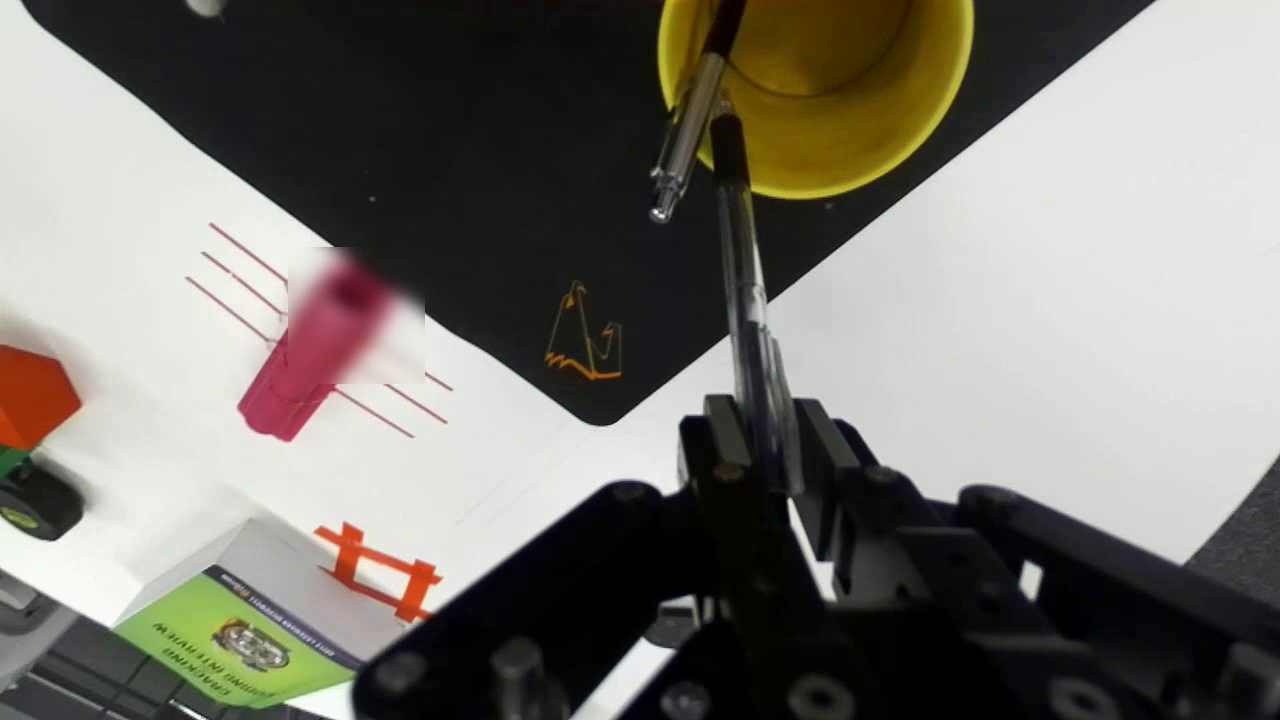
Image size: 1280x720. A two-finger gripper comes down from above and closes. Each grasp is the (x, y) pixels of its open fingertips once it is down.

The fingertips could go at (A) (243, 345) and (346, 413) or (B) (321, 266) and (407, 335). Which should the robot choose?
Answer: A

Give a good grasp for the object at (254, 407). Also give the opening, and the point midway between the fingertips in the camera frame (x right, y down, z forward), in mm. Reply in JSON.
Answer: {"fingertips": [[263, 336], [348, 393]], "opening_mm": 62, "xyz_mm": [-215, 2, 465]}

